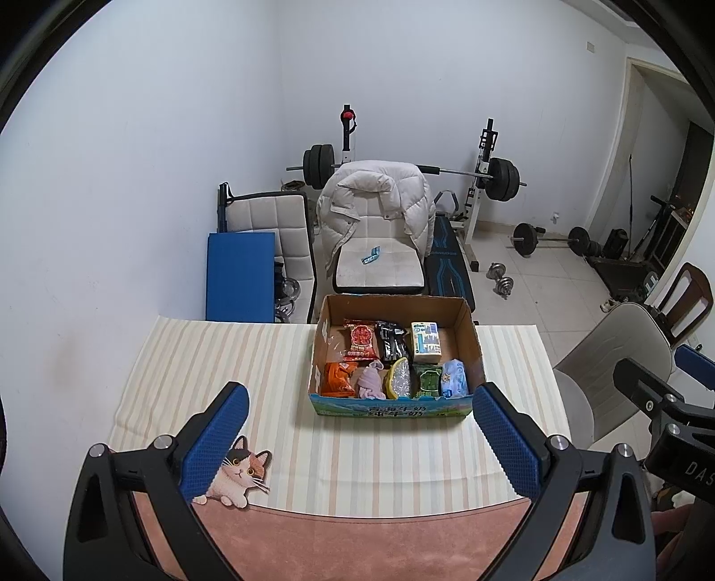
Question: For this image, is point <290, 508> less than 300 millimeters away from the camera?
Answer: No.

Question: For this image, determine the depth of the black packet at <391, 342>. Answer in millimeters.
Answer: The camera is 626 millimeters from the black packet at <391, 342>.

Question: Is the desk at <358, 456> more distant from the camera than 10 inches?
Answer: Yes.

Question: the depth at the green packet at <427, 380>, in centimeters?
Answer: Roughly 53.1 centimeters from the viewpoint.

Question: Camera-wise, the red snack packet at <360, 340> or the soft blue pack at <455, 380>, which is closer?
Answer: The soft blue pack is the nearer one.

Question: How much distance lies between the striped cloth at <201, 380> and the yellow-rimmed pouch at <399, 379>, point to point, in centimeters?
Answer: Around 47.2 centimeters, point to point.

